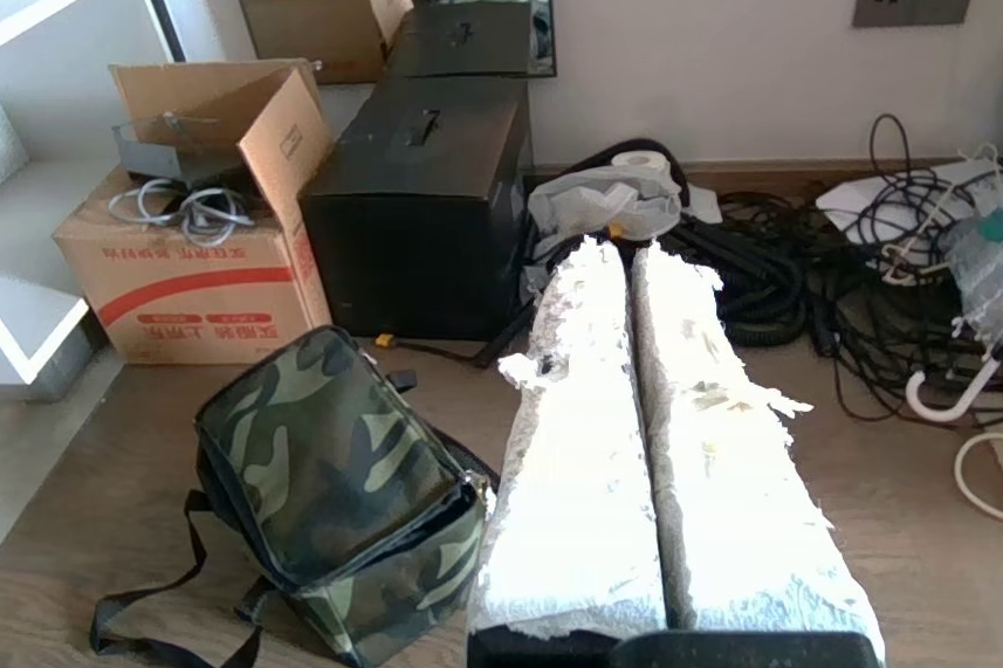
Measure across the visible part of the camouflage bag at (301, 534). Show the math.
Actual span ≈ 28.7 cm
Opposite edges: (201, 482), (449, 613)
Span in pixels = sqrt((449 - 201)^2 + (613 - 482)^2) = 280 px
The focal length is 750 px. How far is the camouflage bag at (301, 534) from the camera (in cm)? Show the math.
Depth = focal length * actual span / span in pixels = 750 * 28.7 / 280 = 76.9 cm
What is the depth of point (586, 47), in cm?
122.8
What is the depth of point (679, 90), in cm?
127.5
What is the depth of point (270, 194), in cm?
92.8
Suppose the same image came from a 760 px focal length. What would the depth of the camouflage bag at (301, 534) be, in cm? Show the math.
Depth = focal length * actual span / span in pixels = 760 * 28.7 / 280 = 77.9 cm
